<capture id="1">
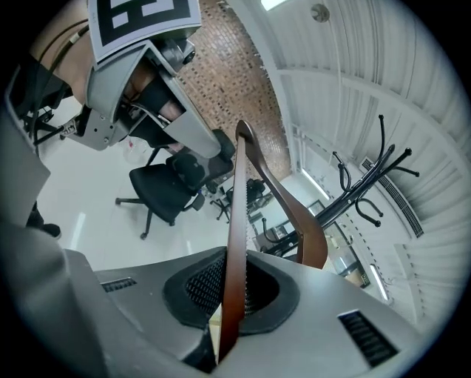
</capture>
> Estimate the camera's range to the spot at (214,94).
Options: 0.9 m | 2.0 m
2.0 m
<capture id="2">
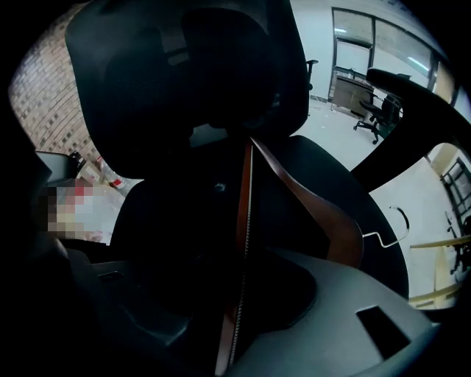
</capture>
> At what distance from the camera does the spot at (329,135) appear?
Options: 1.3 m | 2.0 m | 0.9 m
1.3 m
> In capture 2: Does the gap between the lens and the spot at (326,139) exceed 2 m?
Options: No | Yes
No
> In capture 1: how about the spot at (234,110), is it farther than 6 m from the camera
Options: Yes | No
No
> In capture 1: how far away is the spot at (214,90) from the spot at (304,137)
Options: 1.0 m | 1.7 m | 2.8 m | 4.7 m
2.8 m
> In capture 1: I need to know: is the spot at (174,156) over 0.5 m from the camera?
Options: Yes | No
Yes
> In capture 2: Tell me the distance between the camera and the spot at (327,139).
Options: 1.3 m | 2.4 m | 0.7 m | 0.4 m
1.3 m
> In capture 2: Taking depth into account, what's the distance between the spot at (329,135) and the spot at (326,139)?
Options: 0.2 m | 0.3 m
0.2 m
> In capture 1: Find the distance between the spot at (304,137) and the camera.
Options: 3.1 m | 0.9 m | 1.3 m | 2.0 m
3.1 m
